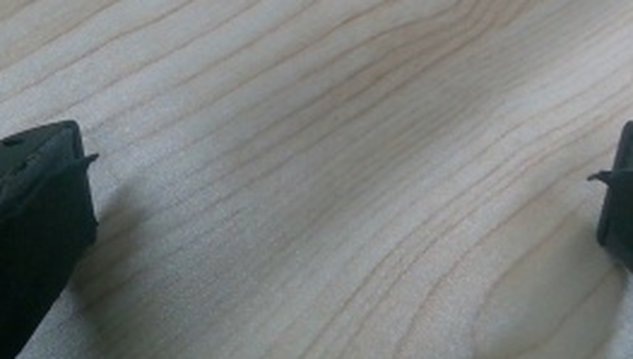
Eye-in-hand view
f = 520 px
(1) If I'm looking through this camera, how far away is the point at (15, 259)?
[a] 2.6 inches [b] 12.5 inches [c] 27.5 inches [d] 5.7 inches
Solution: [a]
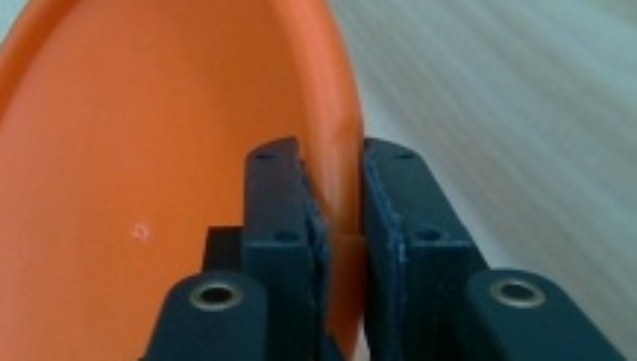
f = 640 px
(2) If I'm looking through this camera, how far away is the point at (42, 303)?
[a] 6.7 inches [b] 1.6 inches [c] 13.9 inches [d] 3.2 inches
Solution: [a]
